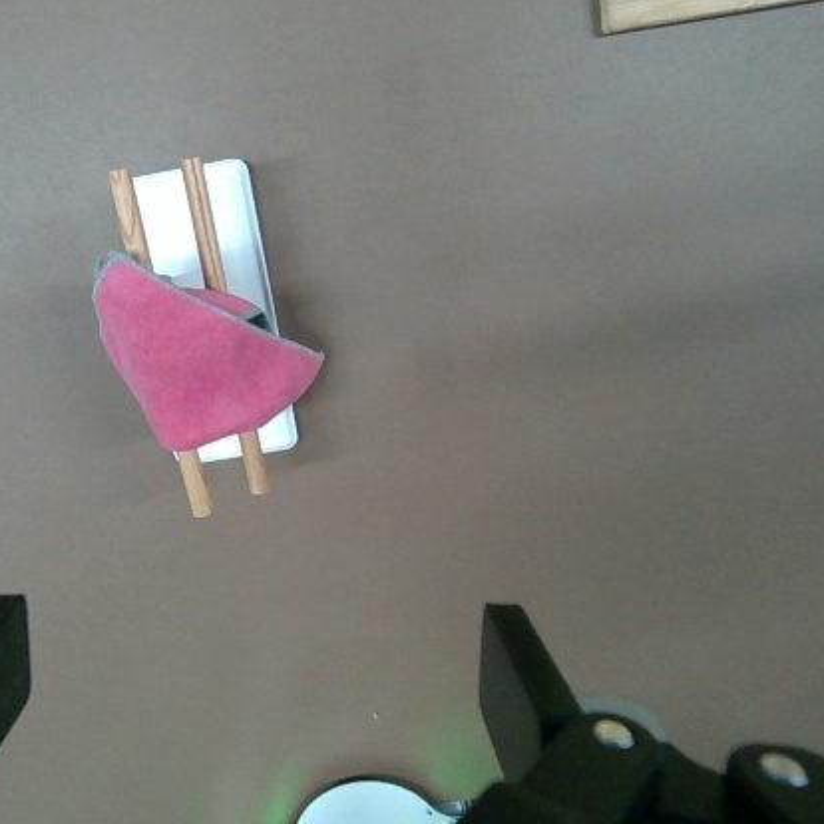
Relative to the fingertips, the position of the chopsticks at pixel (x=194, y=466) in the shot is higher.
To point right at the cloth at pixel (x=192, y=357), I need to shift 63mm to the left and 31mm up.
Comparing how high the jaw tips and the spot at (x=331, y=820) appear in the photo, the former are higher.
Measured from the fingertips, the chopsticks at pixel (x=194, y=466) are 369mm away.
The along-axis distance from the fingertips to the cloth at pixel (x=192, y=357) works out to 339mm.
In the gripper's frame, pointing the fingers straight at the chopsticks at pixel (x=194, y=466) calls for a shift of 66mm to the left and 46mm down.
